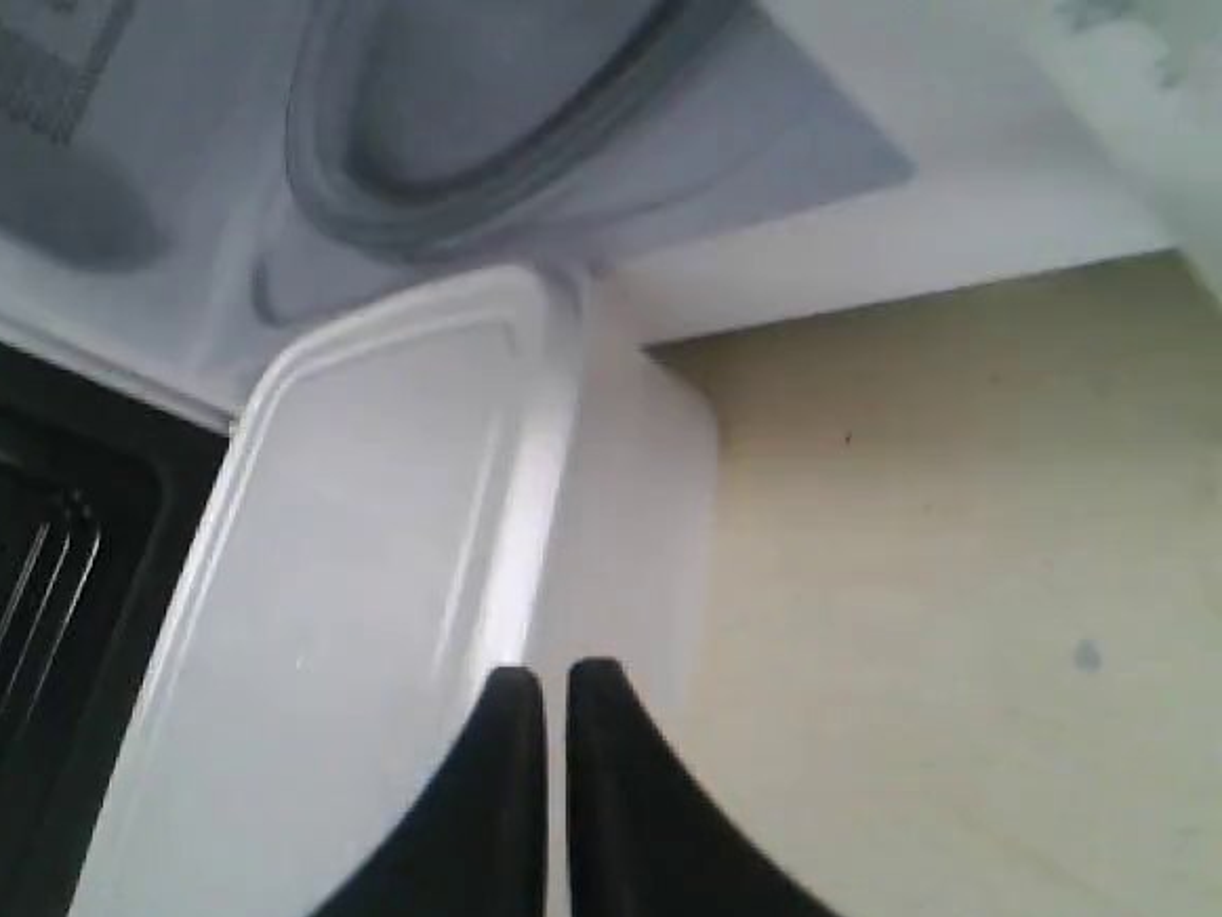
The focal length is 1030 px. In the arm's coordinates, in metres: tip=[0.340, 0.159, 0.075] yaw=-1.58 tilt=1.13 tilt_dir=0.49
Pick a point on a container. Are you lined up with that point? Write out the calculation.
Container: at (379, 629)
Spot straight below the gripper: (911, 860)
Gap right in the image: about -0.066 m
Gap up in the image: about 0.040 m
Image right, in the arm's axes = (cos(yaw), sin(yaw)) = (cos(-1.58), sin(-1.58)) = (-0.009, -1.000)
Image up, in the arm's axes = (-sin(yaw), cos(yaw)) = (1.000, -0.009)
Move = gap right * image right + gap up * image up = -0.066 * (-0.009, -1.000) + 0.040 * (1.000, -0.009) = (0.041, 0.066) m
New position = tip + move = (0.340, 0.159) + (0.041, 0.066) = (0.381, 0.225) m
Distance to move = sqrt(0.041^2 + 0.066^2) = 0.078 m
Lined up (within 0.02 m)? 0.078 >= 0.02, so no
